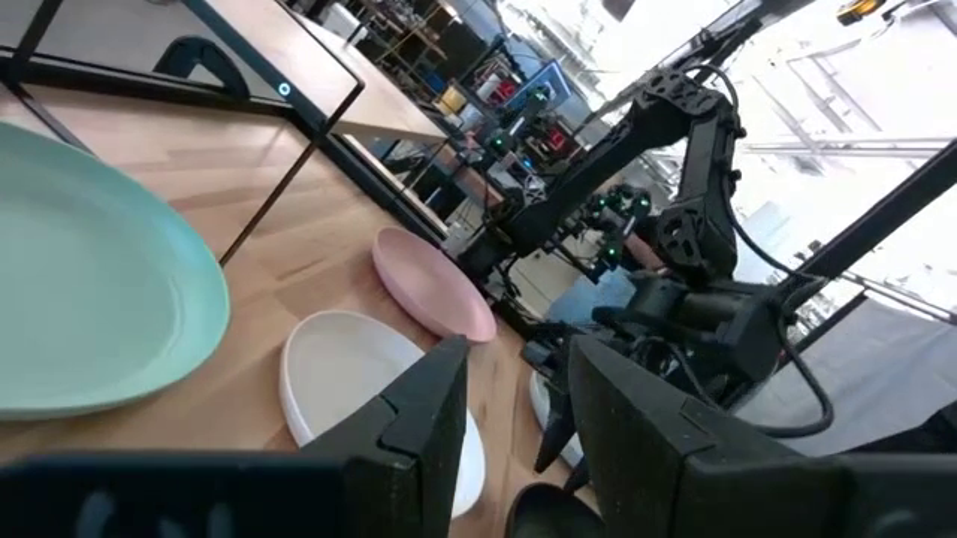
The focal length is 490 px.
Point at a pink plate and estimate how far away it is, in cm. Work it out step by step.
Position in the image: (437, 293)
Edge pixels: (378, 235), (485, 342)
Size in pixels = √((485 − 378)² + (342 − 235)²) = 151 px
Physical size ≈ 19.0 cm
Distance = focal length × physical size / size in pixels = 490 × 19.0 / 151 = 61.7 cm
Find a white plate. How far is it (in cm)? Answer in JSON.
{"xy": [347, 353], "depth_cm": 40.6}
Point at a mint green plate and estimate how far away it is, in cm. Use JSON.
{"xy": [114, 298], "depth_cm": 28.5}
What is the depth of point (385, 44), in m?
4.147
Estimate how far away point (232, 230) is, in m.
0.421
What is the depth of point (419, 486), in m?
0.055
